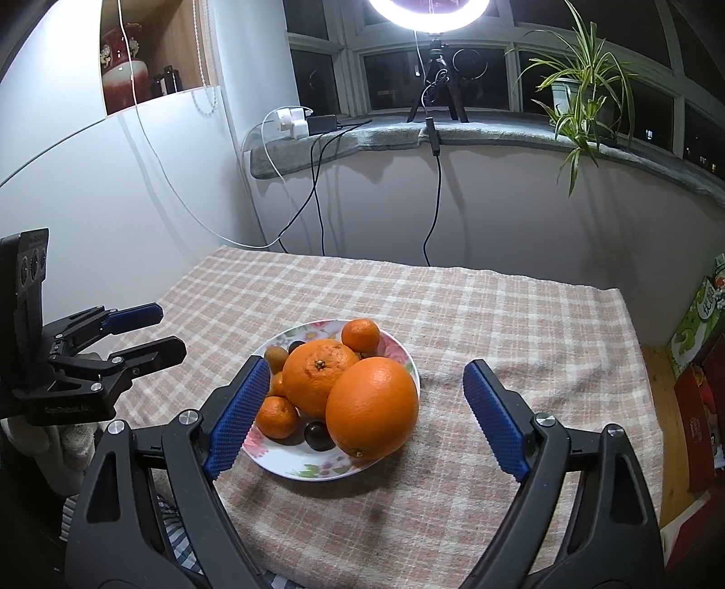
[request] Which is closer to where the photo was taken from, point column 480, row 268 or the biggest orange seen at column 372, row 406?
A) the biggest orange seen at column 372, row 406
B) point column 480, row 268
[reply] A
[request] Which is closer to where the photo was taken from, the plate seen at column 317, row 471 or point column 228, row 90?
A) point column 228, row 90
B) the plate seen at column 317, row 471
[reply] B
[request] Which is closer to where the photo was taken from, point column 414, row 419 or point column 253, row 283?
A) point column 253, row 283
B) point column 414, row 419
[reply] B
[request] Which is closer to where the photo was taken from, point column 240, row 146 or point column 590, row 232?
A) point column 240, row 146
B) point column 590, row 232
[reply] B
[request] How far does the biggest orange seen at column 372, row 406 sit from the plate seen at column 317, row 471?
A) 7.7 centimetres
B) 58.7 centimetres
C) 15.1 centimetres
D) 29.8 centimetres
[reply] A
[request] Are the camera and point column 349, row 127 separated by more than 100 centimetres?
A) No
B) Yes
[reply] A
